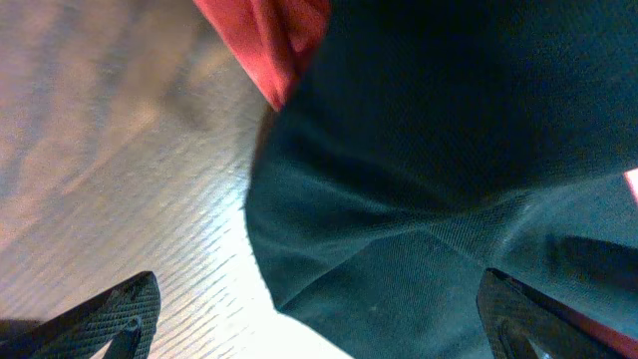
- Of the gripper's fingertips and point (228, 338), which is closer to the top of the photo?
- The gripper's fingertips are nearer the top of the photo than point (228, 338).
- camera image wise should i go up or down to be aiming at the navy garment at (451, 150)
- Move the hand up.
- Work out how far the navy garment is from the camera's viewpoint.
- It's about 11.5 centimetres away.
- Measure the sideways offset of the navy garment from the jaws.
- I'd say 4.8 centimetres right.
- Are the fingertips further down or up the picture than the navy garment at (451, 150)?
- In the picture, the fingertips appear further down.
